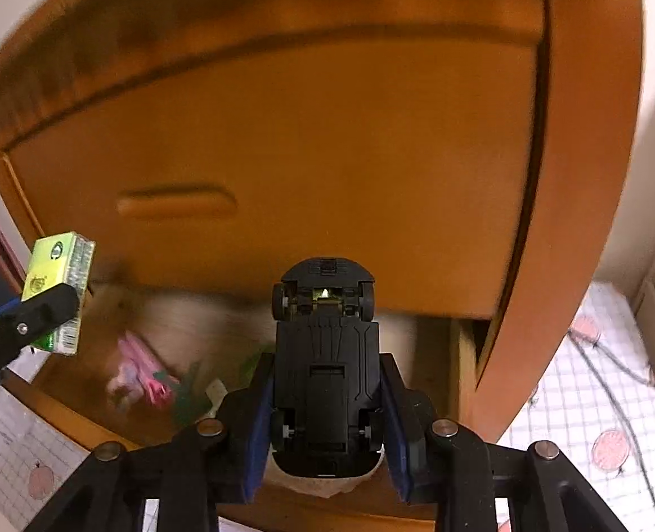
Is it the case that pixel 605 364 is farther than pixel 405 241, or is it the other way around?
pixel 605 364

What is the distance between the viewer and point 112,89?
5.65 inches

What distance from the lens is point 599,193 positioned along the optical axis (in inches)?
4.56

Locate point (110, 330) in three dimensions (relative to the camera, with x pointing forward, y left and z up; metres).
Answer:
(0.325, 0.241, -0.071)

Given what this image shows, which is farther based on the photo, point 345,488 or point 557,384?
point 557,384

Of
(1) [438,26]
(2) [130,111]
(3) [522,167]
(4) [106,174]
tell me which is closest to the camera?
(1) [438,26]

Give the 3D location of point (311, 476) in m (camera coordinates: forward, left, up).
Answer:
(0.093, 0.005, -0.065)

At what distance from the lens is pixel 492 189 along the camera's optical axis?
137 mm

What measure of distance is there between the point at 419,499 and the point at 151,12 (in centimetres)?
20.4

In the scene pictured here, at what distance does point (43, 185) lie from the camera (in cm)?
20.9

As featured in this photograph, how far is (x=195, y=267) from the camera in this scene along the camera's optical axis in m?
0.222

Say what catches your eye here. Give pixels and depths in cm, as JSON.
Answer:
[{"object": "pack", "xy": [61, 260], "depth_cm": 14.1}, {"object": "black toy car", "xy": [324, 324], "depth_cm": 11.0}]

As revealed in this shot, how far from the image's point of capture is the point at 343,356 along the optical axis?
10.6 centimetres

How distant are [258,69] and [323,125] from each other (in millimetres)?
38

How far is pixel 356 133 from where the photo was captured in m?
0.138

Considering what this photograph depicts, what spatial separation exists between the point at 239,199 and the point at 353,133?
0.236 feet

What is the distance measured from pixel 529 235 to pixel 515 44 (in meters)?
0.086

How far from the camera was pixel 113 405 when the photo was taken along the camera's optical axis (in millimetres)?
260
